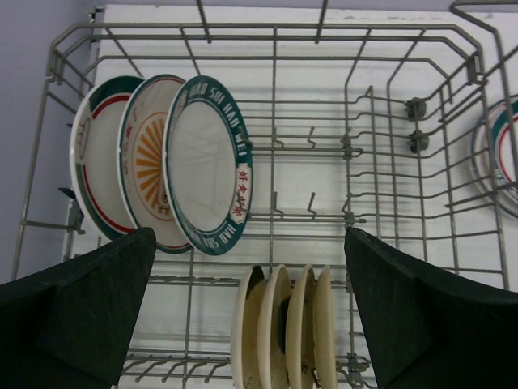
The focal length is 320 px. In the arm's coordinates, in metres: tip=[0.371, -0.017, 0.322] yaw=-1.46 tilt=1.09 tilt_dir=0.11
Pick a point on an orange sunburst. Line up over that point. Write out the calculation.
Orange sunburst: at (150, 162)
Where the gripper would land: (260, 254)
Error right in the picture ≈ -0.113 m
Error up in the picture ≈ 0.090 m
Picture right, in the arm's axes = (cos(yaw), sin(yaw)) = (cos(-1.46), sin(-1.46)) = (0.111, -0.994)
Picture up, in the arm's axes = (-sin(yaw), cos(yaw)) = (0.994, 0.111)
Move = error right * picture right + error up * picture up = -0.113 * (0.111, -0.994) + 0.090 * (0.994, 0.111) = (0.077, 0.122) m
Target = tip + move = (0.371, -0.017) + (0.077, 0.122) = (0.448, 0.105) m
Length of the move = sqrt(0.077^2 + 0.122^2) = 0.144 m
Lined up before the move (within 0.02 m)? 0.144 >= 0.02, so no
